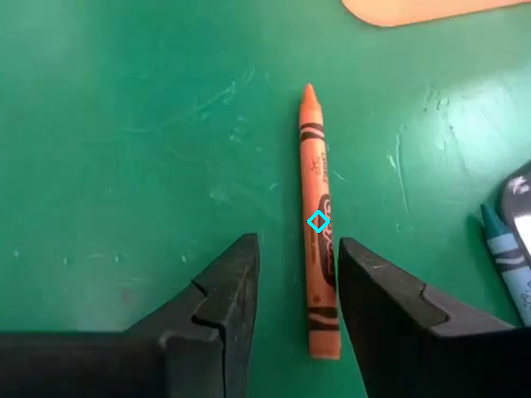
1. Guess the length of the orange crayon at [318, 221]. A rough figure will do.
9 centimeters.
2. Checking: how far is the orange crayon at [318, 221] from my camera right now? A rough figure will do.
10 centimeters.
